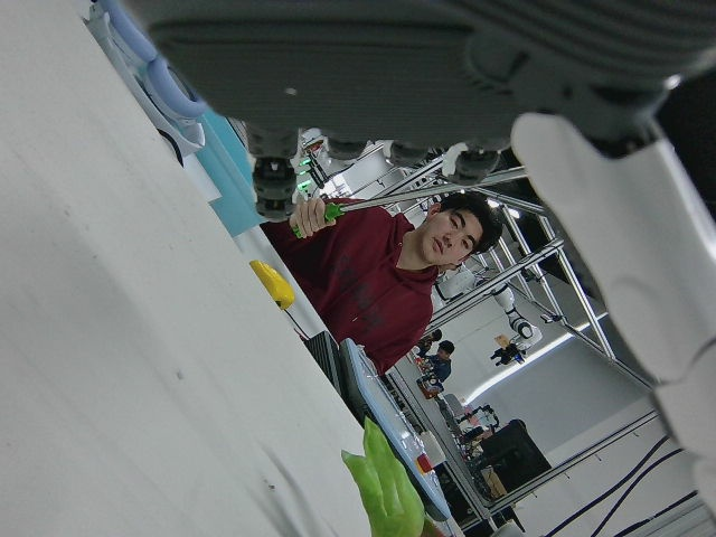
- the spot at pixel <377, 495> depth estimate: 32.7 cm.
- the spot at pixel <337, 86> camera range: 8.4 cm.
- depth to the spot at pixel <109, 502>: 20.7 cm.
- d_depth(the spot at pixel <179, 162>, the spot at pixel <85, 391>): 37.0 cm.
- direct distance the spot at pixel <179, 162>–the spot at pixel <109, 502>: 46.3 cm.
